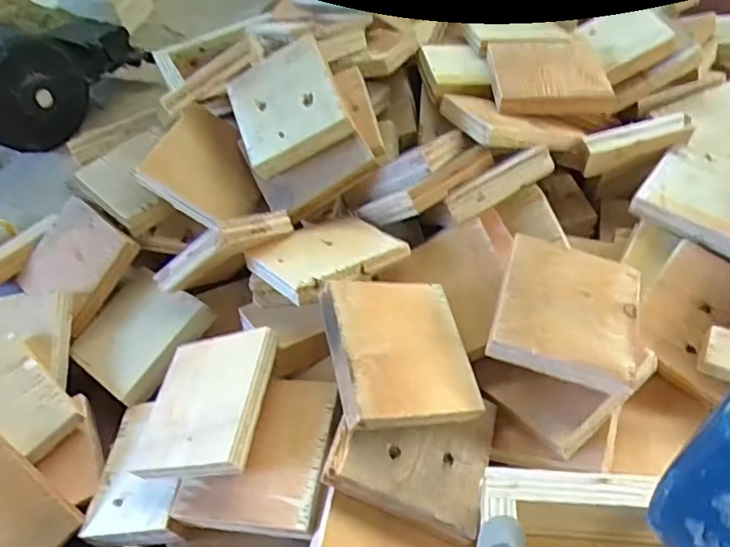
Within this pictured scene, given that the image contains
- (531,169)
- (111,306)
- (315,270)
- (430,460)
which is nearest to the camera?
(430,460)

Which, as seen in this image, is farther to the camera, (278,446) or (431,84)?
(431,84)

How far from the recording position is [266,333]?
15.08 inches

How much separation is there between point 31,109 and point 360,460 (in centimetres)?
54.8

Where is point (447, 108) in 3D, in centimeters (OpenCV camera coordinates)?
(7.0, -14.0, 50.8)

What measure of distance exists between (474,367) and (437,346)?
1.40 inches

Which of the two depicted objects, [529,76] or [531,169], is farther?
[529,76]

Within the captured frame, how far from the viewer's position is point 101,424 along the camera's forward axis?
463 mm

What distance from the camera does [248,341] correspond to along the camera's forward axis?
0.382 metres

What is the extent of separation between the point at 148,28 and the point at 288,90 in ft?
1.662

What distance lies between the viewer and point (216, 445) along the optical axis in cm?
34.4

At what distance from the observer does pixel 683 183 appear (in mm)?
442

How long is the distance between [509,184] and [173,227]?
27.6cm

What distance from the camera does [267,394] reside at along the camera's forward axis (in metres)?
0.375

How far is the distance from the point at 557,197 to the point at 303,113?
0.219 meters

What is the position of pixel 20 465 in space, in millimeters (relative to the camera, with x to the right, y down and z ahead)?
(-216, 120, 377)

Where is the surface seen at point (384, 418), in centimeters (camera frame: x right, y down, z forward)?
(1.1, 8.0, 33.4)

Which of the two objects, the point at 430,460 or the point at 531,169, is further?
the point at 531,169

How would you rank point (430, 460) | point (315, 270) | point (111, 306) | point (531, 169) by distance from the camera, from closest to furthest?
point (430, 460) < point (315, 270) < point (531, 169) < point (111, 306)

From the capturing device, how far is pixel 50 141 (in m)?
0.685

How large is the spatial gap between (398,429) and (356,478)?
0.042 metres

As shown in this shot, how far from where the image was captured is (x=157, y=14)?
916mm

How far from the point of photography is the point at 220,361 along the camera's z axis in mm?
383
